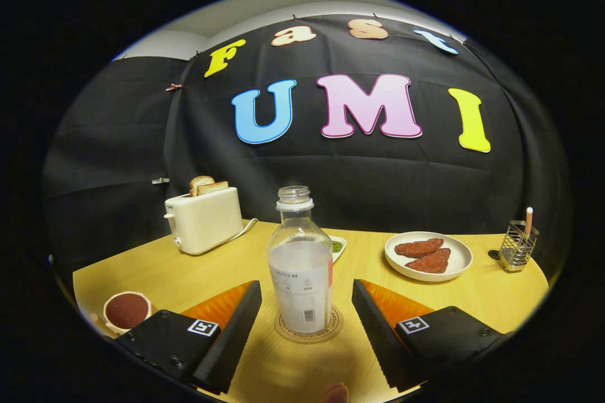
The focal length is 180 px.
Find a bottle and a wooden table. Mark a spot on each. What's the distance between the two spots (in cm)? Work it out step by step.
Bottle: at (301, 263), depth ≈ 12.8 cm
Wooden table: at (186, 280), depth ≈ 29.3 cm
Offset across the image ≈ 28.0 cm
Depth offset = 29.3 - 12.8 = 16.5 cm
Straight-line distance = sqrt(offset across the image^2 + depth offset^2) = sqrt(28.0^2 + 16.5^2) = 32.5 cm
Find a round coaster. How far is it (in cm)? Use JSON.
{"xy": [308, 338], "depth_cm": 15.4}
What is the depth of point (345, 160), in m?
0.582
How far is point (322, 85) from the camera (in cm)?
52.4
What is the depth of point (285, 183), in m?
0.682
